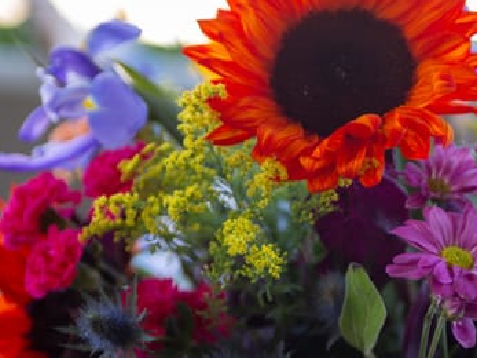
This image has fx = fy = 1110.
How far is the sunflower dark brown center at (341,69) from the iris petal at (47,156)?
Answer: around 0.165m
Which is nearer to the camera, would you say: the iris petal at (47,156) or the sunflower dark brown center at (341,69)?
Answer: the sunflower dark brown center
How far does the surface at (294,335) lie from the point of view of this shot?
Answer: around 0.497m
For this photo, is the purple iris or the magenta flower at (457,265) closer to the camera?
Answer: the magenta flower
